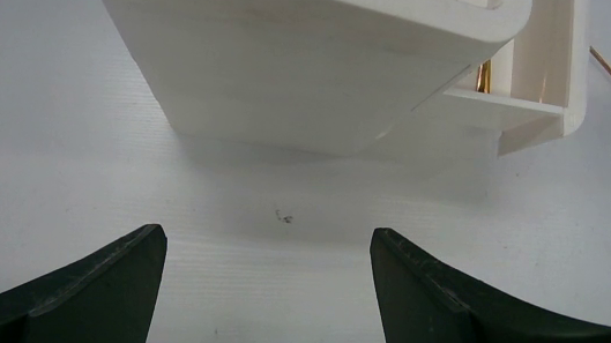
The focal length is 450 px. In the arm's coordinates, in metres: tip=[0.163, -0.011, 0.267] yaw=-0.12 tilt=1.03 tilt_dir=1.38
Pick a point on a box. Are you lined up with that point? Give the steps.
Box: at (300, 50)
Where the gripper would land if it went straight down: (244, 243)
Error right in the picture ≈ 0.018 m
Error up in the picture ≈ 0.089 m
Picture right, in the arm's axes = (cos(yaw), sin(yaw)) = (cos(-0.12), sin(-0.12)) = (0.993, -0.120)
Picture up, in the arm's axes = (-sin(yaw), cos(yaw)) = (0.120, 0.993)
Move = error right · picture right + error up · picture up = 0.018 · (0.993, -0.120) + 0.089 · (0.120, 0.993) = (0.029, 0.086) m
Target = tip + move = (0.163, -0.011) + (0.029, 0.086) = (0.192, 0.075) m
Distance to move = √(0.029² + 0.086²) = 0.091 m
Lined up (within 0.02 m)? 0.091 ≥ 0.02, so no
